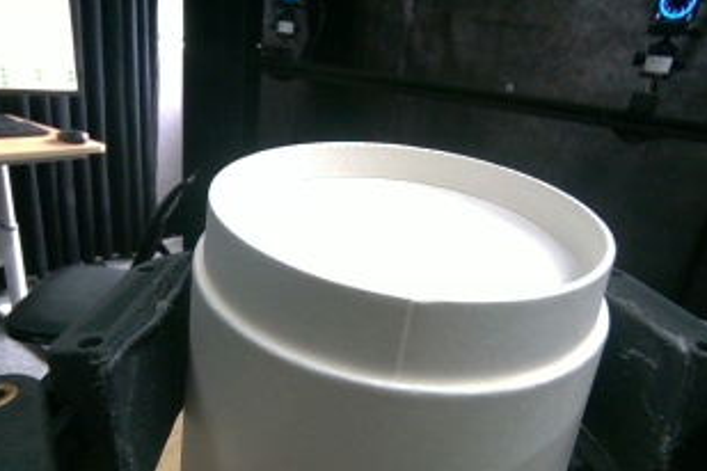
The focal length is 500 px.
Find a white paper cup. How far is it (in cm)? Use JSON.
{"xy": [401, 309], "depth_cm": 5.6}
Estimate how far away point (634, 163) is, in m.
1.056
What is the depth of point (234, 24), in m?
1.306
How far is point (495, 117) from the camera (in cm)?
118.3
